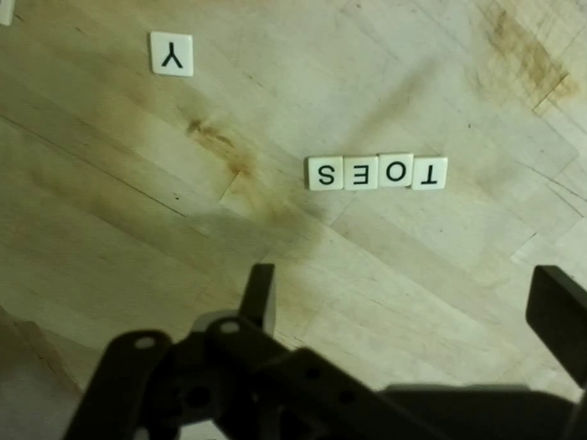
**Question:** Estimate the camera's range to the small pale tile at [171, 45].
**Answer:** 21.8 centimetres, roughly.

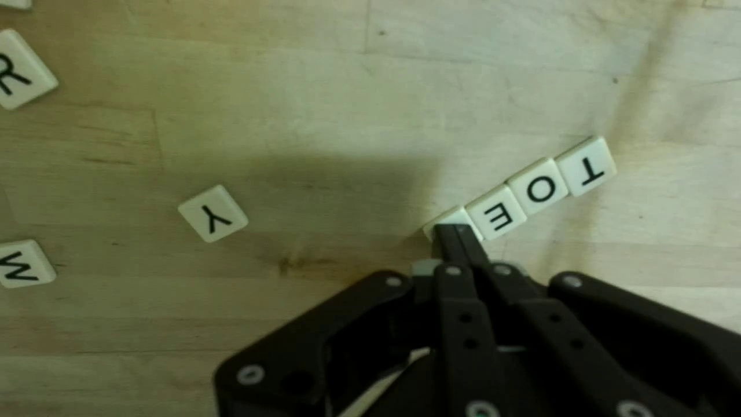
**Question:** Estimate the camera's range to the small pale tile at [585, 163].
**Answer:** 16.0 centimetres, roughly.

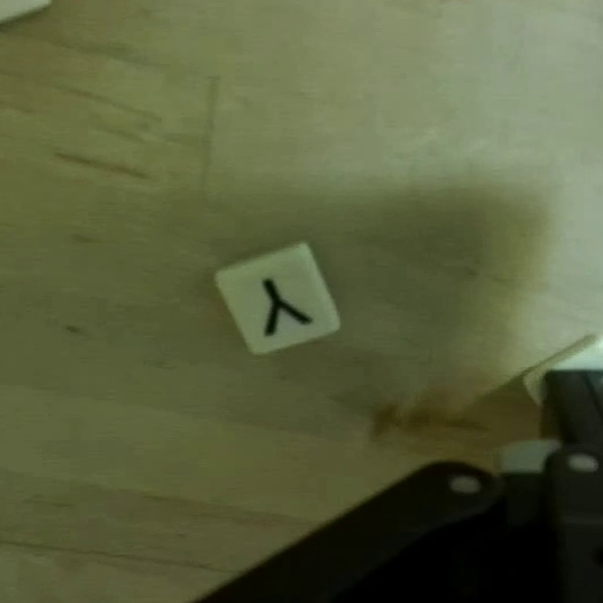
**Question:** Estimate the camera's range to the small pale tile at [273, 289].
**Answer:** 15.9 centimetres, roughly.

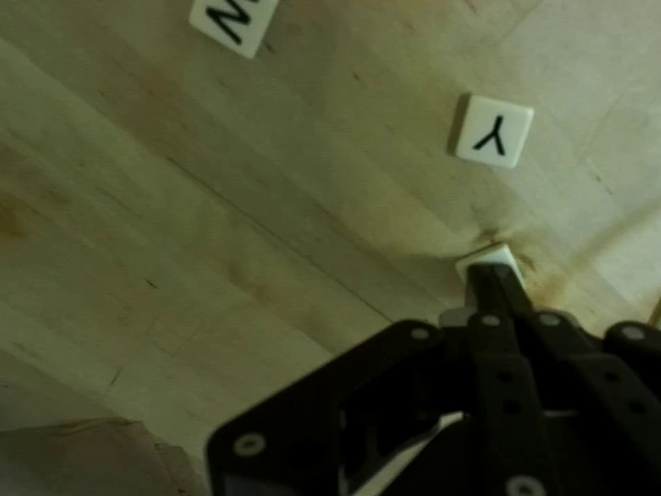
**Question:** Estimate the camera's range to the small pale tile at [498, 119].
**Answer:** 14.5 centimetres, roughly.

